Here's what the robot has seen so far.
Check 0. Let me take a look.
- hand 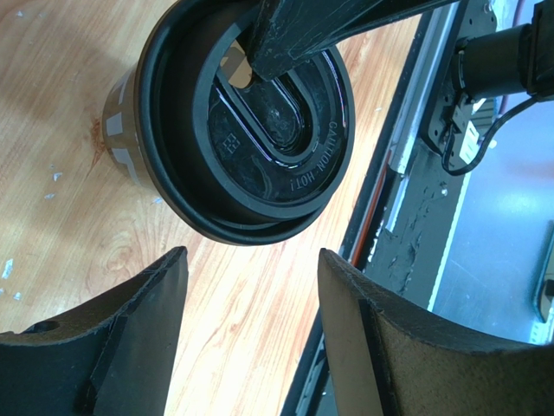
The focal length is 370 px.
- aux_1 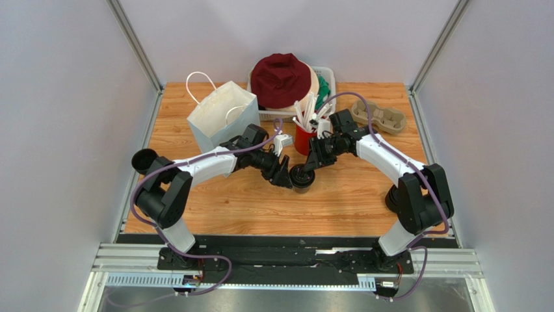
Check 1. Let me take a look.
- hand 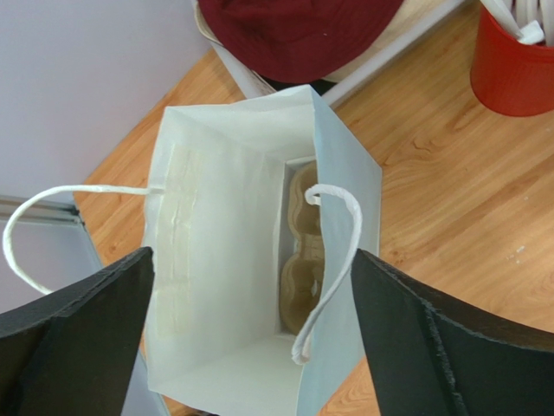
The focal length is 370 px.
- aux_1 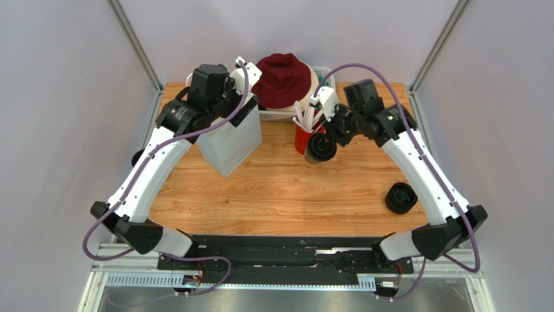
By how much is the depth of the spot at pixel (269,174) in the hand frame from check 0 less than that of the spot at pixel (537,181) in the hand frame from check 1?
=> 0.285 meters.
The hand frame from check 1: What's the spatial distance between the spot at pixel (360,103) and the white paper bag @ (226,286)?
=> Around 0.294 meters.
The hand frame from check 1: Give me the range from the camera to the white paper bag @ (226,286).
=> Around 0.362 meters.
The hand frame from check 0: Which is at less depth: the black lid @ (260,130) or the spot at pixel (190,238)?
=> The black lid @ (260,130).
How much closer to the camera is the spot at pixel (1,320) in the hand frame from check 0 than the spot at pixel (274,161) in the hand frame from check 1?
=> 0.280 meters.
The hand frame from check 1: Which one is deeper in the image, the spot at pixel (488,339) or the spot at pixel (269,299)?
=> The spot at pixel (269,299).
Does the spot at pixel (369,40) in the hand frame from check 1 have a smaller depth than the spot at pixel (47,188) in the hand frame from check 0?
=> No.
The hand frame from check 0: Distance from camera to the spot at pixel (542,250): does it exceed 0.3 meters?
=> Yes.
